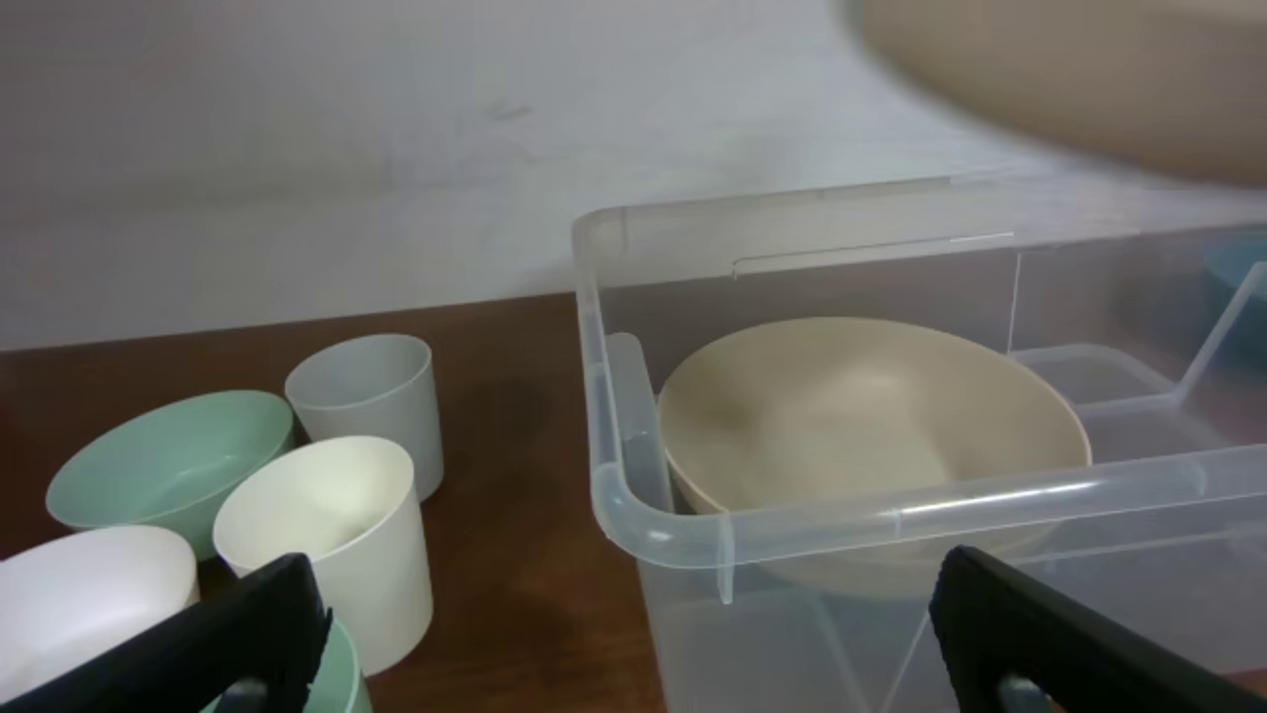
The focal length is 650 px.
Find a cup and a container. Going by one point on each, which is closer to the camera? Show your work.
Cup: pixel (323, 506), depth ≈ 29.3 cm
Container: pixel (1044, 266), depth ≈ 42.5 cm
Compare the depths: 29.3 < 42.5
Answer: cup
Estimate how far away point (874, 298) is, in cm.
42.1
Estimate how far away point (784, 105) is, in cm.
55.9
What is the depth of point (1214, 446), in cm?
36.1
